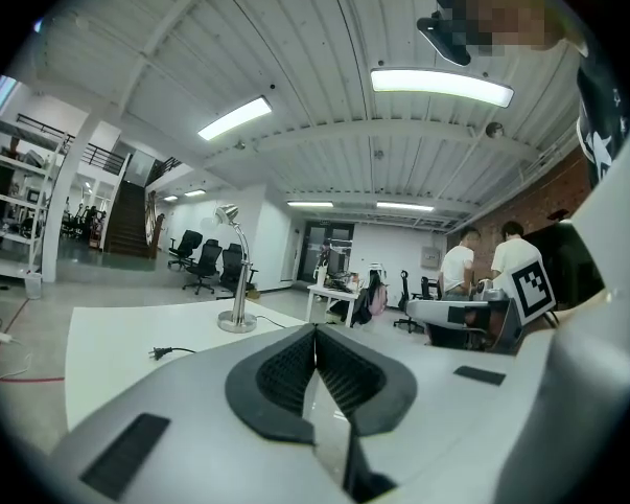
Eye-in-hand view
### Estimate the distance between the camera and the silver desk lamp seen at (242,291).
0.54 meters

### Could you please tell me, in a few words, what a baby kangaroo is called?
It's called a joey.

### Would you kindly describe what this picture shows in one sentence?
A fisheye view past a gripper shows a bright, open workspace with a metal desk lamp on a white table, black office chairs, a staircase and people in white shirts in the background.

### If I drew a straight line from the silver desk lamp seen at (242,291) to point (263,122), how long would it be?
2.43 meters

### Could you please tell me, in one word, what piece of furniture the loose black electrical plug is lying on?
Table

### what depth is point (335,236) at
5.12 meters

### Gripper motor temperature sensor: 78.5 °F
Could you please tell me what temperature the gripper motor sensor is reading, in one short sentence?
The gripper motor sensor reads 78.5 °F.

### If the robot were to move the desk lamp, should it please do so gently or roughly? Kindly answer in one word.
Gently

